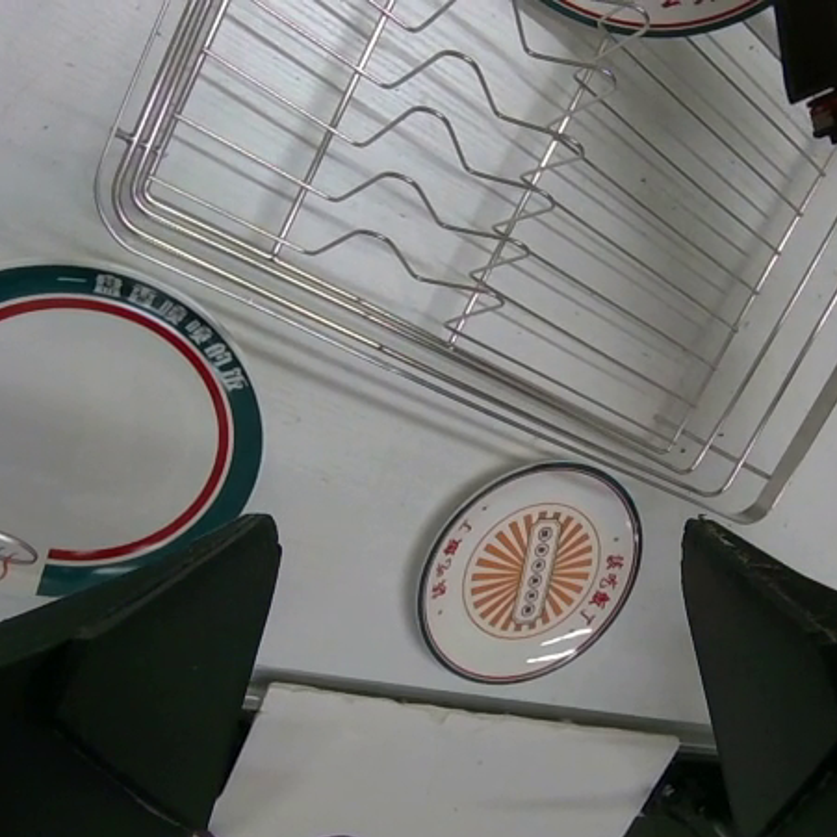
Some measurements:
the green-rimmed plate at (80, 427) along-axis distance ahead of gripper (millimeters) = 163
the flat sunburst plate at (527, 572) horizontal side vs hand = right
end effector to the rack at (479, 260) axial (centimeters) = 29
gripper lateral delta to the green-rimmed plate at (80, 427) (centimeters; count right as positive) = -21
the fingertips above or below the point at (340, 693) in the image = above
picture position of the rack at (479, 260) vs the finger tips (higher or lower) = higher
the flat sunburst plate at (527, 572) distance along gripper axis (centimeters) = 19
